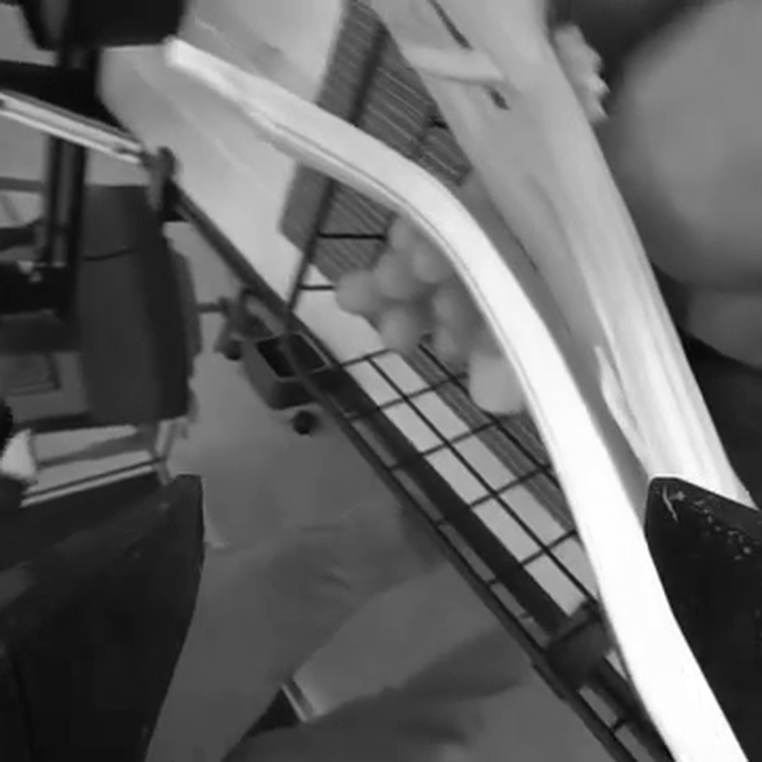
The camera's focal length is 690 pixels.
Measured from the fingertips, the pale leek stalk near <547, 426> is 83 millimetres away.
